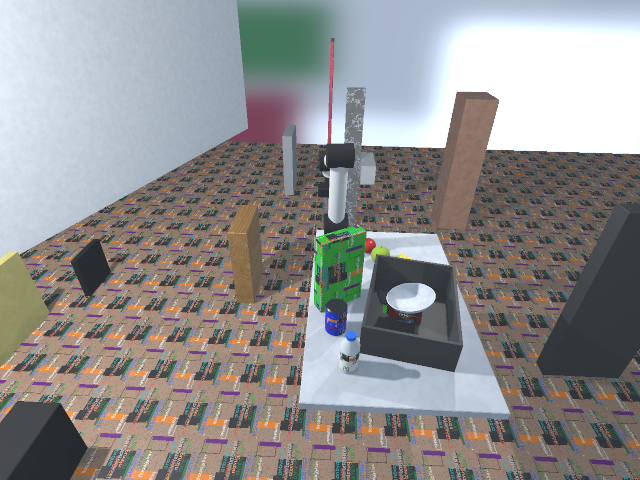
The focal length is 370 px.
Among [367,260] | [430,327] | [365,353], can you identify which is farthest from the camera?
[367,260]

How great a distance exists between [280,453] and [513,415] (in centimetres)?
126.4

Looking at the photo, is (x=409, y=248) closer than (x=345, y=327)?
No

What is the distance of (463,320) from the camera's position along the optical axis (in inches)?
52.63

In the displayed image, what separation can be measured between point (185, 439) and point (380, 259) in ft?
4.510

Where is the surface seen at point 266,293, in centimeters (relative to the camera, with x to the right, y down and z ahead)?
(-40.6, 40.6, 281.6)

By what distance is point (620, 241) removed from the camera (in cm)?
171.0

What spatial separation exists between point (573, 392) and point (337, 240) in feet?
6.226

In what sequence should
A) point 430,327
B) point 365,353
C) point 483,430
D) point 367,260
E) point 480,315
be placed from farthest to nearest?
point 480,315 → point 483,430 → point 367,260 → point 430,327 → point 365,353

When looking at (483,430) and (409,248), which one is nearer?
(409,248)

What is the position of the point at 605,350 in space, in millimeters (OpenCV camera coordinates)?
(1615, 625, 2100)

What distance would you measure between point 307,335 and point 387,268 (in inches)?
17.07

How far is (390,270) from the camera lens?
1.481 m

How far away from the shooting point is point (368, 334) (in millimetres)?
1152

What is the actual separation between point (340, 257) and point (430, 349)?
0.405 m

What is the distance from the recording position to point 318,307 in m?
1.364

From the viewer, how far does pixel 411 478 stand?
1.743 m

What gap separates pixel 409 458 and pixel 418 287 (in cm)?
103.0

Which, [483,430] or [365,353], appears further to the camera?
[483,430]

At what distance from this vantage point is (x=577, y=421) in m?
1.994

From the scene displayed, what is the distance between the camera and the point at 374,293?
1.447 metres

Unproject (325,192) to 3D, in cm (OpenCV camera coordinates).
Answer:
(2.7, -23.1, 180.2)

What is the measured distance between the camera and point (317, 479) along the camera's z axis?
1.733 m
